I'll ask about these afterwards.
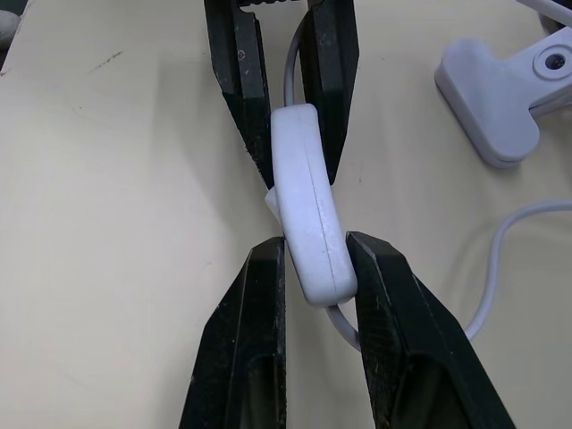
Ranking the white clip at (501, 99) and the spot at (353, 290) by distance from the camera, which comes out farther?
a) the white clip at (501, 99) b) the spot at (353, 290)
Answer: a
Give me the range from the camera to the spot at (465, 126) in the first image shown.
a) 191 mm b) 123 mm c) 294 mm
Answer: a
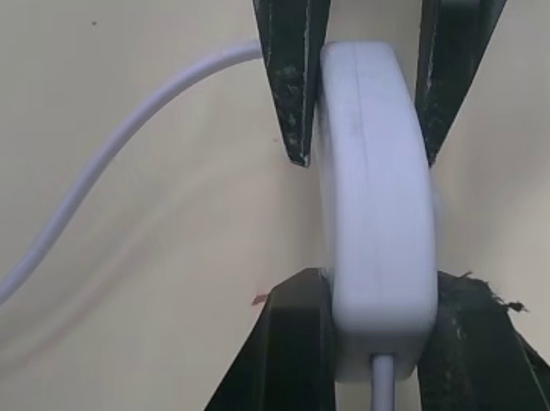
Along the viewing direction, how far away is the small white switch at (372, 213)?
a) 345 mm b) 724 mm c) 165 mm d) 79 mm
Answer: d
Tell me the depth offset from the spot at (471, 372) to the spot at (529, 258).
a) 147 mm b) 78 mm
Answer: b
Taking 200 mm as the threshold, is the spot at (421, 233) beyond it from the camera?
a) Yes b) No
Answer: b
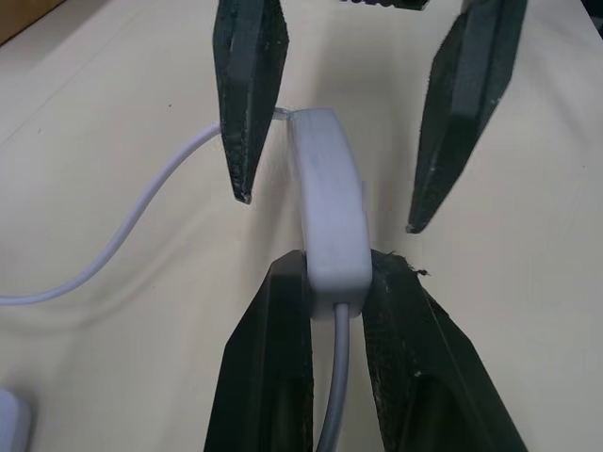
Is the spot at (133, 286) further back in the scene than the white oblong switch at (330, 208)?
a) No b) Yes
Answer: b
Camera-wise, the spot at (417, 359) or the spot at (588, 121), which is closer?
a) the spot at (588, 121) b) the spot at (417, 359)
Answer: b
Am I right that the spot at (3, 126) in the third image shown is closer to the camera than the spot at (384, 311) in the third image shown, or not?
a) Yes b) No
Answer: b
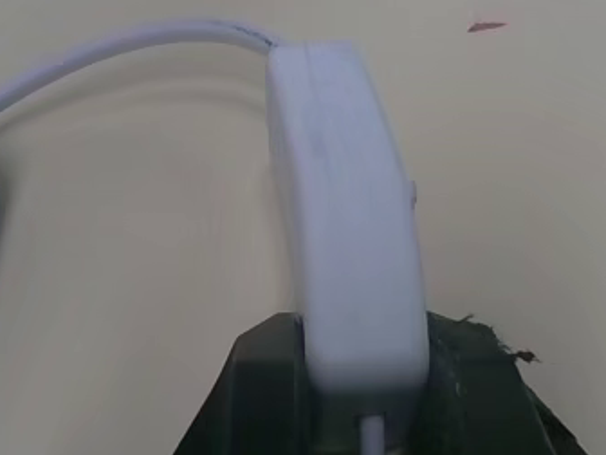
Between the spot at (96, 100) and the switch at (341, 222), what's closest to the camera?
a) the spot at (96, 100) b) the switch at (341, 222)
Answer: b
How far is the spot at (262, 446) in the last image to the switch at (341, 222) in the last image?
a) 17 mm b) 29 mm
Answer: b
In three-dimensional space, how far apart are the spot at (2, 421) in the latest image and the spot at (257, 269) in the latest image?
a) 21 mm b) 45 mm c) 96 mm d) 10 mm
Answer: b
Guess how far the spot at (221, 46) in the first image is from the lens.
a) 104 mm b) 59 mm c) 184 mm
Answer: a
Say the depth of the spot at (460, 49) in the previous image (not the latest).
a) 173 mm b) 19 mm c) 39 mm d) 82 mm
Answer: d
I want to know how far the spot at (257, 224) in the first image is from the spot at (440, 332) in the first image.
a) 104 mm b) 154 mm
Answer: a
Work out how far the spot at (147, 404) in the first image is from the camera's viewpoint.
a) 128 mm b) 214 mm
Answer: a
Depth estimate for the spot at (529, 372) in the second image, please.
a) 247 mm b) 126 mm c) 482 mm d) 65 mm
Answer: d
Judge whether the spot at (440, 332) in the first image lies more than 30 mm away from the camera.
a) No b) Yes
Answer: b
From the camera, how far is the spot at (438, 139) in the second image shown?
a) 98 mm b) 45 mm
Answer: a
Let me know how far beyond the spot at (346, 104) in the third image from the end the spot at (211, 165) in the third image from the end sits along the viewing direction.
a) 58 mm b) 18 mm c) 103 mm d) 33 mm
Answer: c
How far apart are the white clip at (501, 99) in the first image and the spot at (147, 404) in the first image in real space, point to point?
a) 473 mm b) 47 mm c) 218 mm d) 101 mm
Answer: c
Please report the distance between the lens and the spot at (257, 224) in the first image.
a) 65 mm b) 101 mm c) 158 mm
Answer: c
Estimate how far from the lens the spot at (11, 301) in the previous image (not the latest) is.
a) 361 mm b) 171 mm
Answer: b
